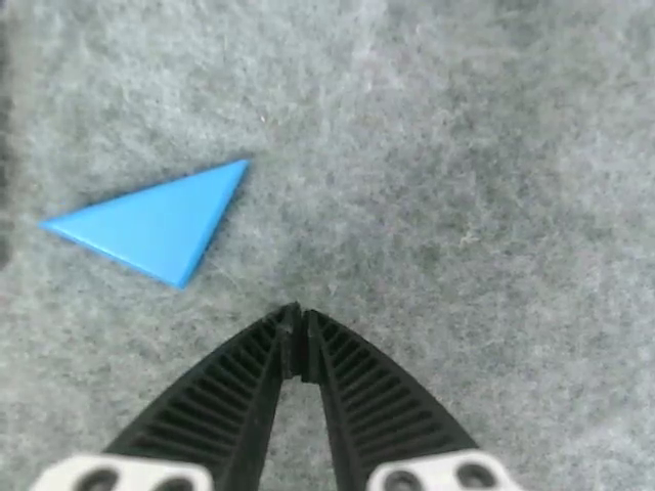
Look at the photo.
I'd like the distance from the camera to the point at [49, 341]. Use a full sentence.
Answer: The z-distance from the camera to the point at [49, 341] is 116 mm.
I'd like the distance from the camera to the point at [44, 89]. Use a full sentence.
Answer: The z-distance from the camera to the point at [44, 89] is 109 mm.
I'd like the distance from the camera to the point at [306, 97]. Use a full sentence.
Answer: The z-distance from the camera to the point at [306, 97] is 115 mm.
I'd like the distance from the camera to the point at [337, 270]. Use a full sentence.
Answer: The z-distance from the camera to the point at [337, 270] is 121 mm.
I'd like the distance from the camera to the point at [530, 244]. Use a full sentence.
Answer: The z-distance from the camera to the point at [530, 244] is 125 mm.
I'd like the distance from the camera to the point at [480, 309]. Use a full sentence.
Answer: The z-distance from the camera to the point at [480, 309] is 126 mm.
